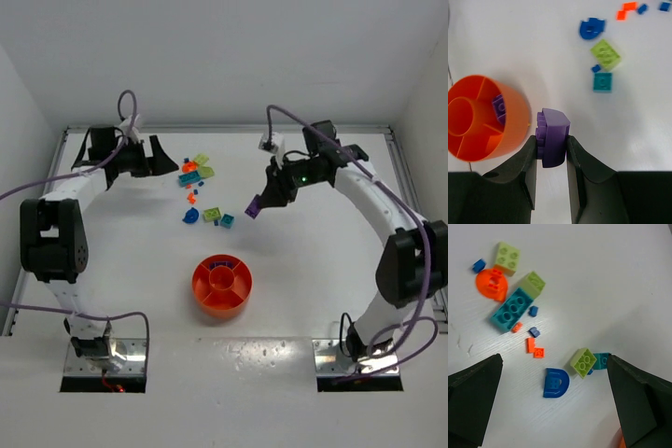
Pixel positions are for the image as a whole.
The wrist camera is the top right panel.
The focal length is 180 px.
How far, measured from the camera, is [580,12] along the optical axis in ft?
1.20

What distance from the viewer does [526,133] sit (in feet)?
1.22

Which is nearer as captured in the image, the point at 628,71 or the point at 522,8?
the point at 628,71

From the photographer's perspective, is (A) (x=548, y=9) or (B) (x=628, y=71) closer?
(B) (x=628, y=71)

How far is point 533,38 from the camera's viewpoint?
1.283 ft

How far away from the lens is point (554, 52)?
0.37 metres

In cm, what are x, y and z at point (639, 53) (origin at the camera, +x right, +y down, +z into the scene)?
(13.9, -10.2, 32.1)

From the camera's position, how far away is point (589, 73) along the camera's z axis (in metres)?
0.34

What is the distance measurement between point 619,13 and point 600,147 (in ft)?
0.81

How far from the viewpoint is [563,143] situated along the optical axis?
135mm

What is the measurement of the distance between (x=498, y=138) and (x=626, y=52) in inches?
11.41

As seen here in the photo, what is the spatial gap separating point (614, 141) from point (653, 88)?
11.0 cm

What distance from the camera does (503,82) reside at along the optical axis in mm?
402

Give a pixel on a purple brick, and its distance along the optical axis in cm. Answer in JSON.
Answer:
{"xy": [553, 133], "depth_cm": 12.9}

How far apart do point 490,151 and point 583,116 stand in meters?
0.19

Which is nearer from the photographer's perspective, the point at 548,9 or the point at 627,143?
the point at 627,143

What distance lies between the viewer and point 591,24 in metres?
0.34

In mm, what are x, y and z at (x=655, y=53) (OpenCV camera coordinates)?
(162, -98, 313)
